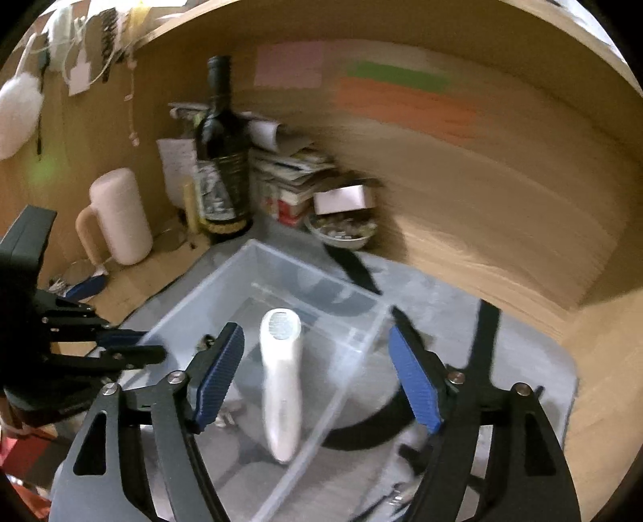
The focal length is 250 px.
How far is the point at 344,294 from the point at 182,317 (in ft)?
0.513

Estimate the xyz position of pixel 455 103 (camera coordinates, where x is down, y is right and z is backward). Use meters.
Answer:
(-0.220, 0.189, -0.240)

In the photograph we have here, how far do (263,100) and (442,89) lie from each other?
315 mm

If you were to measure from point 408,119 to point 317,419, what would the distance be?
0.390m

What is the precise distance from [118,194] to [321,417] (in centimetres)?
38.5

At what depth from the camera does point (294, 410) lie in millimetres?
187

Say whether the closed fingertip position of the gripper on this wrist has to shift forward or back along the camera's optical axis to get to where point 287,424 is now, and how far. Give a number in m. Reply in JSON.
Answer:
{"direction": "forward", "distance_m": 0.048}

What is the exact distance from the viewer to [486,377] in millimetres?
234

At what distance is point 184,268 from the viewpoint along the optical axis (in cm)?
35.0

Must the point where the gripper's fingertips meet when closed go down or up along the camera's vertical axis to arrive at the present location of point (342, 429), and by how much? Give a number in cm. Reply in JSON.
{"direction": "down", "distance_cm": 11.7}

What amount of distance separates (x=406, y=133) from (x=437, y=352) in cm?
30.2

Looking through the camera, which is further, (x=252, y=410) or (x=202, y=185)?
(x=202, y=185)

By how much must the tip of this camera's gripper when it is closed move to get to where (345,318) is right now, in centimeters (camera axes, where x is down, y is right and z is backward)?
(1.9, 3.1, -13.5)

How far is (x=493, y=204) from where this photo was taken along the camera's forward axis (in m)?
0.287

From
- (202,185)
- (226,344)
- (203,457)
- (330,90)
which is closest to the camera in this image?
(226,344)

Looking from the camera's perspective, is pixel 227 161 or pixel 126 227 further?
pixel 126 227

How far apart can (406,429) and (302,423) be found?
0.341 ft

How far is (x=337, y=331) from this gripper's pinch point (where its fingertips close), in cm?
15.1

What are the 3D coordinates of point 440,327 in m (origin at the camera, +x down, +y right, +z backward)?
(0.079, 0.164, -0.291)

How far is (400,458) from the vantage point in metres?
0.174

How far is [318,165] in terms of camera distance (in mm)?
342

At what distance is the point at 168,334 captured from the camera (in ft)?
0.624

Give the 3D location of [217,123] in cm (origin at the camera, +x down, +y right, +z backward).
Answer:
(-17.5, -11.9, -25.0)

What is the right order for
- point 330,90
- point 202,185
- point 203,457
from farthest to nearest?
point 330,90 → point 202,185 → point 203,457

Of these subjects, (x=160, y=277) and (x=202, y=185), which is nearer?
(x=202, y=185)

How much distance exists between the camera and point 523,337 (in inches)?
10.27

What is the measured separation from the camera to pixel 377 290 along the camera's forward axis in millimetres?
332
